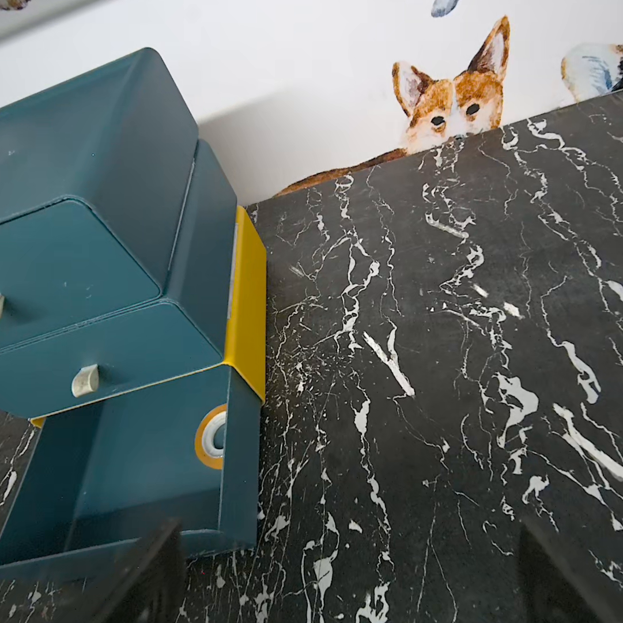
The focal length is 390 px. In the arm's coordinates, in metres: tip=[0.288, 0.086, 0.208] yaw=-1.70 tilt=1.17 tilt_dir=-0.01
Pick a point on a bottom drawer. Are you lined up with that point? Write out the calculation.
Bottom drawer: at (123, 468)
Where the gripper would land, going straight down: (439, 613)
Error right in the picture: about -0.280 m
Error up in the picture: about 0.108 m
Picture right, in the arm's axes = (cos(yaw), sin(yaw)) = (cos(-1.70), sin(-1.70)) = (-0.129, -0.992)
Picture up, in the arm's axes = (-sin(yaw), cos(yaw)) = (0.992, -0.129)
Move = error right * picture right + error up * picture up = -0.280 * (-0.129, -0.992) + 0.108 * (0.992, -0.129) = (0.143, 0.264) m
New position = tip + move = (0.288, 0.086) + (0.143, 0.264) = (0.431, 0.350) m
Length of the move = sqrt(0.143^2 + 0.264^2) = 0.300 m
Lined up (within 0.02 m)? 0.300 >= 0.02, so no
